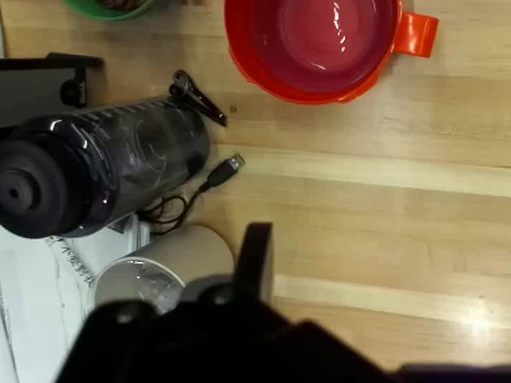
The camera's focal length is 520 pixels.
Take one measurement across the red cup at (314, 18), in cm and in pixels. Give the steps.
True size ≈ 16.5 cm
Endpoints: (224, 18), (434, 18)
Size in pixels = 434 − 224 = 210 px
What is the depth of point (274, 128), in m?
0.51
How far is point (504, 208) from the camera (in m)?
0.48
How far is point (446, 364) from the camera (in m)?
0.53
